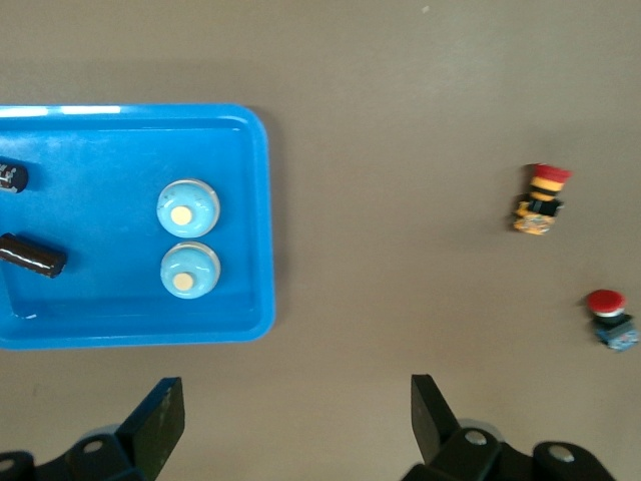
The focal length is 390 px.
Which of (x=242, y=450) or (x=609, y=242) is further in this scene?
(x=242, y=450)

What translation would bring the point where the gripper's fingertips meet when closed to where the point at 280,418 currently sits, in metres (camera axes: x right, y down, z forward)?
(-0.046, 0.179, 0.359)

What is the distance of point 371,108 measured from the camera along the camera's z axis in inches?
16.33

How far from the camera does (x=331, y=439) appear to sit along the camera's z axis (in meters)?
0.538

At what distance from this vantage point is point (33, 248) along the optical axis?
0.413 meters

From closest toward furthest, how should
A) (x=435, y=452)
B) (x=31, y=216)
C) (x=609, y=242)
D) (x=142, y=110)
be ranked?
(x=435, y=452) → (x=142, y=110) → (x=31, y=216) → (x=609, y=242)

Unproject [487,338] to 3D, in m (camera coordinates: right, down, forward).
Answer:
(0.215, 0.126, 0.506)

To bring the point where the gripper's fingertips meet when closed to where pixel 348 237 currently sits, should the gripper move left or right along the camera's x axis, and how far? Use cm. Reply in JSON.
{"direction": "right", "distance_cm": 4.0}

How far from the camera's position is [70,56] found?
38.2 centimetres

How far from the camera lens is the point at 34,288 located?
448mm

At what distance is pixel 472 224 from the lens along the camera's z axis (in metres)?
0.460

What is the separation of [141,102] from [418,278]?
0.366m

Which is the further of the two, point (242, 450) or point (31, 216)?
point (242, 450)

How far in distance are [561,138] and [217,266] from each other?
0.415m

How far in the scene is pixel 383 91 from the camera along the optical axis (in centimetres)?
41.0

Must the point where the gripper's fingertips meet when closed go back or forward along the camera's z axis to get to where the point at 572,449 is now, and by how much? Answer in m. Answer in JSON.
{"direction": "back", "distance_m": 0.068}

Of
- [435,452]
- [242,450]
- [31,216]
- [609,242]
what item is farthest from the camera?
[242,450]

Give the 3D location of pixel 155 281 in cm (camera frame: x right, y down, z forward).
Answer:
(-19.7, 4.6, 45.5)

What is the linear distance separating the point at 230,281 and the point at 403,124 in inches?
10.42

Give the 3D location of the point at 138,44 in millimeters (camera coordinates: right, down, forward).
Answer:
(-184, -197, 383)

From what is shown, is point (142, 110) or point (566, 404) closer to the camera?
point (142, 110)

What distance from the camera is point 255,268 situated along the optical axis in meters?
0.445

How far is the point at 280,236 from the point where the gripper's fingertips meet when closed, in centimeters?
29.6

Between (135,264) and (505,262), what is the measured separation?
443mm

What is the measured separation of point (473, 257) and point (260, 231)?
0.844 feet

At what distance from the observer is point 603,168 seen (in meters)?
0.449

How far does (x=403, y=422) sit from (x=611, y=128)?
44.9cm
